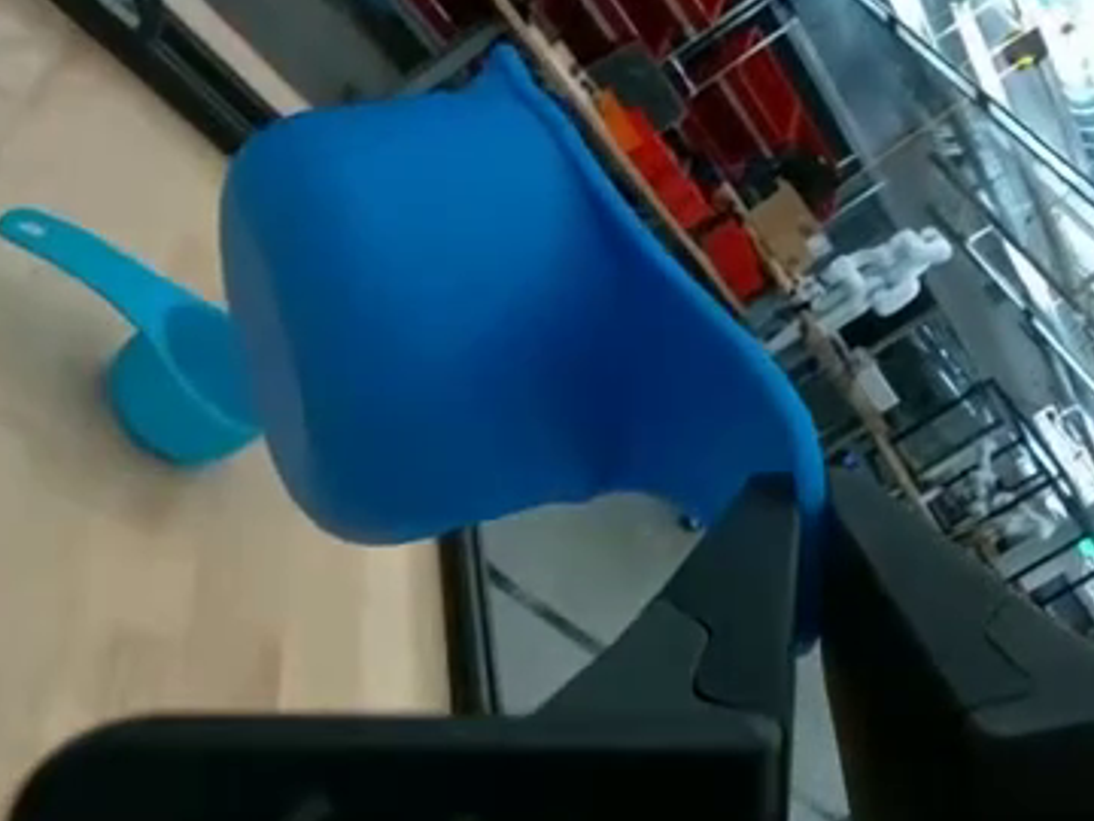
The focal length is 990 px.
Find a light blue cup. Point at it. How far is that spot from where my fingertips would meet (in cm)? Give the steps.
Where the fingertips would meet: at (788, 513), depth ≈ 10.9 cm
Light blue cup: at (180, 387), depth ≈ 40.3 cm
Ahead = object depth − fingertip depth = 40.3 − 10.9 = 29.4 cm
Right of the fingertips ≈ -22.1 cm
Down from the fingertips ≈ -0.1 cm
Straight-line distance = √(ahead² + right² + down²) = √(29.4² + (-22.1)² + (-0.1)²) = 36.8 cm
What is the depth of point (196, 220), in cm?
55.4
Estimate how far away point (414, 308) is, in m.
0.124
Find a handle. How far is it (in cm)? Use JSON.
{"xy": [120, 278], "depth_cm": 40.4}
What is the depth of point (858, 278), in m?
3.628
